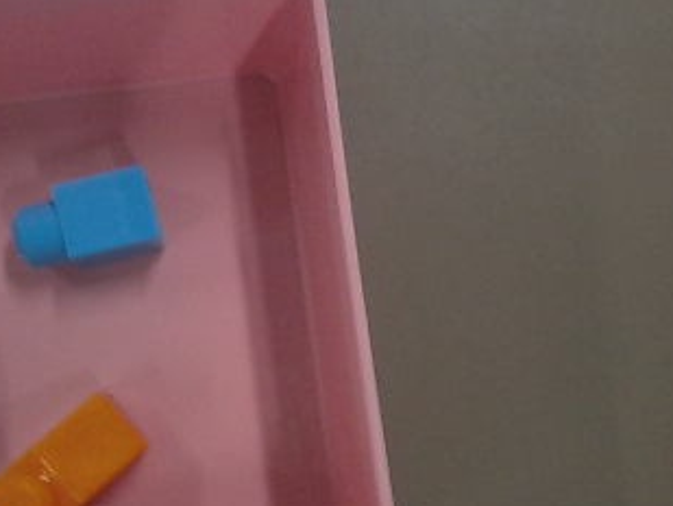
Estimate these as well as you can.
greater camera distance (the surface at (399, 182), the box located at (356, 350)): surface at (399, 182)
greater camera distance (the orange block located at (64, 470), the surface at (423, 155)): surface at (423, 155)
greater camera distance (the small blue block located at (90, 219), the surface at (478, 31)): surface at (478, 31)
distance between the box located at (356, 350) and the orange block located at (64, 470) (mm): 132
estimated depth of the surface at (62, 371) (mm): 432
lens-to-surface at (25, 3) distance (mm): 366
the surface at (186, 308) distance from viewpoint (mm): 440
